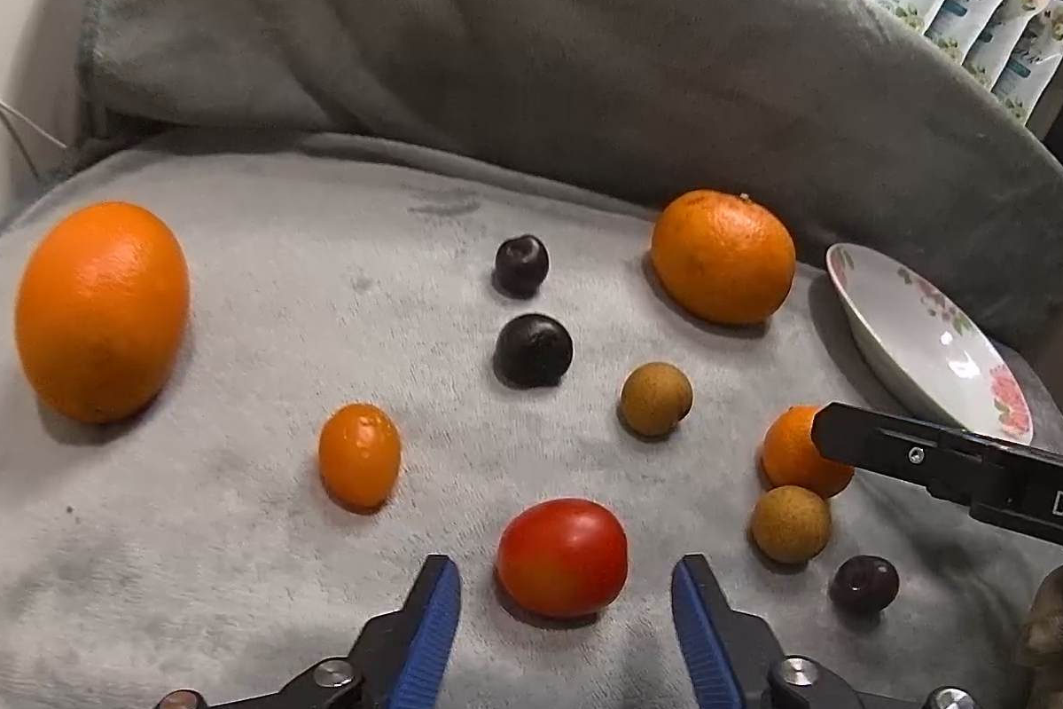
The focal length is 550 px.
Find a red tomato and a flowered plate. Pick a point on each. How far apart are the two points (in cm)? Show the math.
Red tomato: at (559, 564), depth: about 12.6 cm
Flowered plate: at (914, 335), depth: about 32.5 cm
Gap in the image plane: about 26.6 cm
Depth gap = 32.5 - 12.6 = 19.9 cm
Distance = sqrt(gap in the image plane^2 + depth gap^2) = sqrt(26.6^2 + 19.9^2) = 33.2 cm
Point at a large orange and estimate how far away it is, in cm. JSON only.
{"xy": [722, 256], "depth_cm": 22.3}
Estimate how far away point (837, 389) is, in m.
0.256
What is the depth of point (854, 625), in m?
0.162
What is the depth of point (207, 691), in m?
0.096
